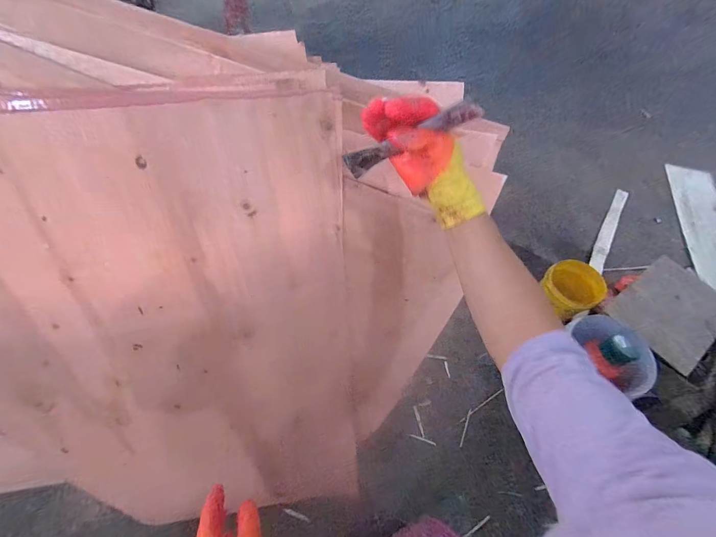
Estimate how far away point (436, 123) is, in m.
0.398
